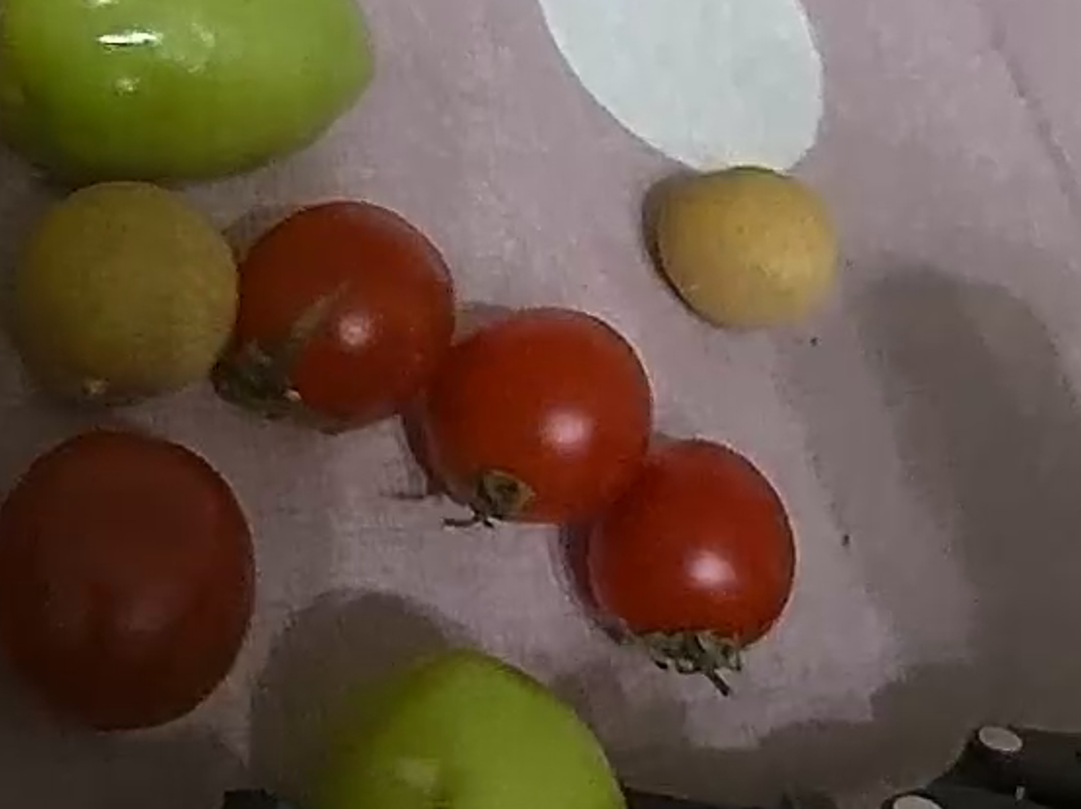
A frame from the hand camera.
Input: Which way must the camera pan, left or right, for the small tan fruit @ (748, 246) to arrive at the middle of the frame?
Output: right
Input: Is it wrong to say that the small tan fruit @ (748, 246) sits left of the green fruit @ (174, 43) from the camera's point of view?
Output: yes
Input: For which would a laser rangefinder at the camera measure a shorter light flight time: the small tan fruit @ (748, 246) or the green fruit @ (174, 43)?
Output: the green fruit
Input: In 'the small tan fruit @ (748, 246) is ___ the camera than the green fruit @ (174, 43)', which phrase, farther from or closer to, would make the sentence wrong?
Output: closer to
